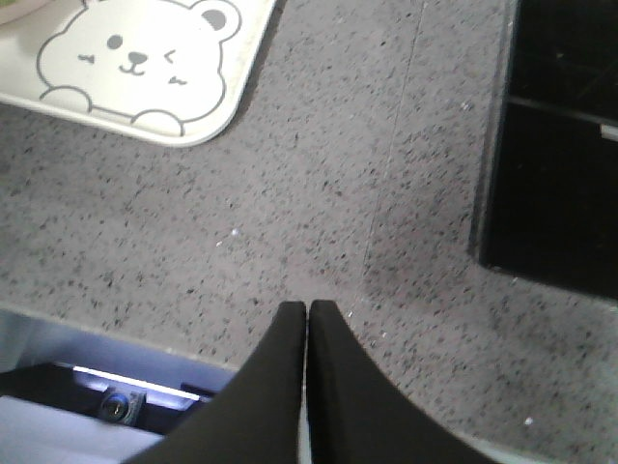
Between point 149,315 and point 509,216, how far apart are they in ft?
0.608

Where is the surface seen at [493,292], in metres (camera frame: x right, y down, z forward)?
(0.090, 0.038, 0.235)

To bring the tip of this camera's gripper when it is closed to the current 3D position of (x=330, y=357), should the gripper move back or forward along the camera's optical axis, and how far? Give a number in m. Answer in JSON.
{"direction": "back", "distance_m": 0.033}

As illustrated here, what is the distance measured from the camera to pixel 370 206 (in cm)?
25.0

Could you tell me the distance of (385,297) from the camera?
0.761ft

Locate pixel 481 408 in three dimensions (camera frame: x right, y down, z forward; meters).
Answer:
(0.076, 0.087, 0.215)

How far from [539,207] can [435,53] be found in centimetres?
11.2

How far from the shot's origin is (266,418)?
0.068 m

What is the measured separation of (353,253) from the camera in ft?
0.786

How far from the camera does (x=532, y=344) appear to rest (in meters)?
0.227

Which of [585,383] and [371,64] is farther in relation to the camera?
[371,64]

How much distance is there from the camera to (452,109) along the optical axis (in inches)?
10.82

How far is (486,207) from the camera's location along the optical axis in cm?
24.9

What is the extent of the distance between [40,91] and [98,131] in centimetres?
4.4

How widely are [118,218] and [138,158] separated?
0.036 m

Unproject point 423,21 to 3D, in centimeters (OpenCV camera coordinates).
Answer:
(6.9, -12.1, 29.9)

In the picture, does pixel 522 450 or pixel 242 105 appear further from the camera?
pixel 242 105

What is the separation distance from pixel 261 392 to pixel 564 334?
0.203 metres

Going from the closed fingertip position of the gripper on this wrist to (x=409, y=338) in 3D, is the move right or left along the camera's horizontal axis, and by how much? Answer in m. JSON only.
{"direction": "right", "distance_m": 0.046}

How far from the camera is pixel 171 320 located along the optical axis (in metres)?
0.225

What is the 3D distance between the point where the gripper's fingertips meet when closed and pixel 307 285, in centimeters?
11.2

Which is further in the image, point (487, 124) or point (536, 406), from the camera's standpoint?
point (487, 124)

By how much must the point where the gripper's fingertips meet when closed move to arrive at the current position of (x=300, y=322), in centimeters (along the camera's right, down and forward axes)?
(-0.2, -0.7, -1.9)

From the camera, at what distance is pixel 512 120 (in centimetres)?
26.7
